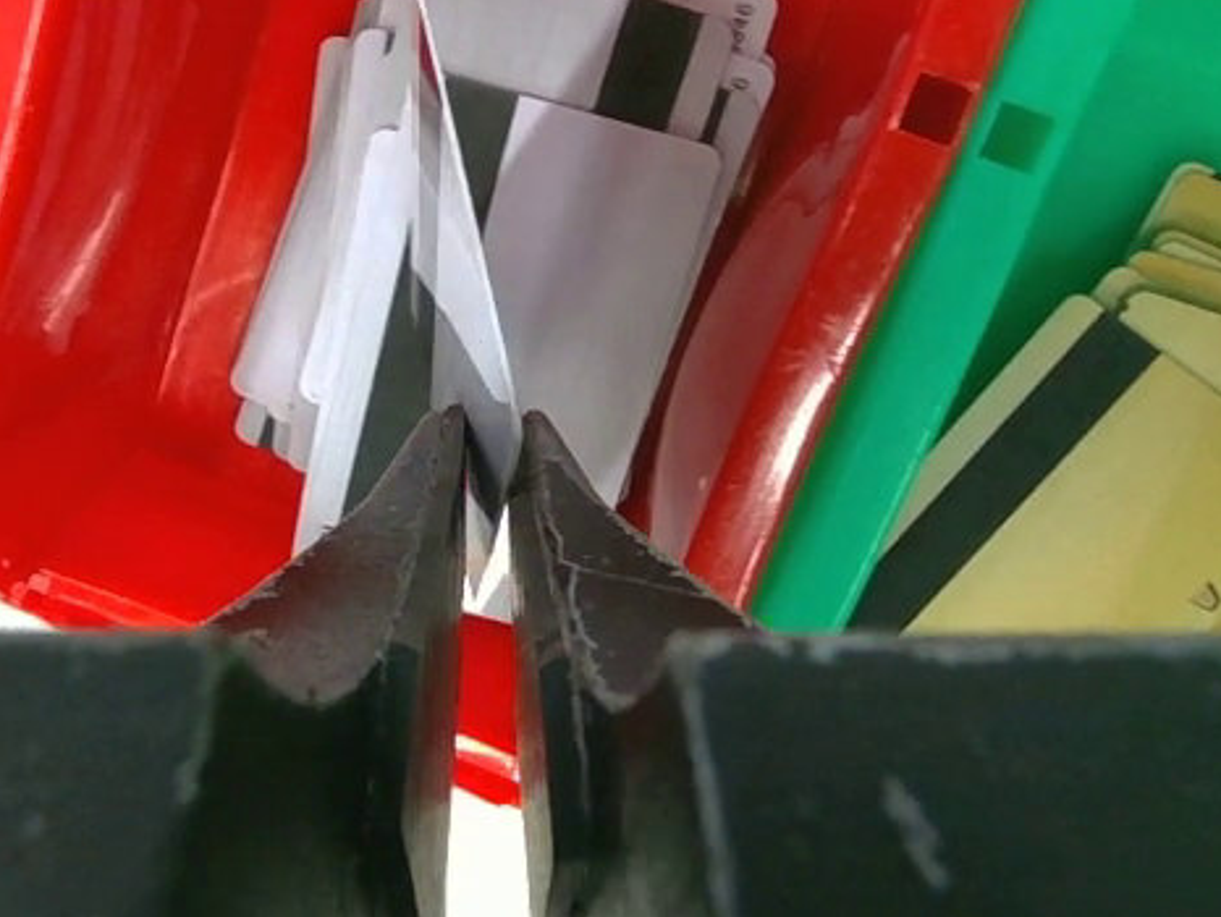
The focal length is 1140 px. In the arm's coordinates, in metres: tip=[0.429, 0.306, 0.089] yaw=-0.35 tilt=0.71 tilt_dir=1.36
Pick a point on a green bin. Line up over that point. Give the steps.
Green bin: at (1190, 53)
Spot straight below the gripper: (482, 432)
Error right in the image ≈ 0.114 m
Error up in the image ≈ 0.050 m
Image right, in the arm's axes = (cos(yaw), sin(yaw)) = (cos(-0.35), sin(-0.35)) = (0.939, -0.343)
Image up, in the arm's axes = (-sin(yaw), cos(yaw)) = (0.343, 0.939)
Move = error right × image right + error up × image up = 0.114 × (0.939, -0.343) + 0.050 × (0.343, 0.939) = (0.124, 0.008) m
Target = tip + move = (0.429, 0.306) + (0.124, 0.008) = (0.553, 0.314) m
Distance to move = √(0.124² + 0.008²) = 0.124 m
Lined up to begin with (within 0.02 m)? 0.124 ≥ 0.02, so no
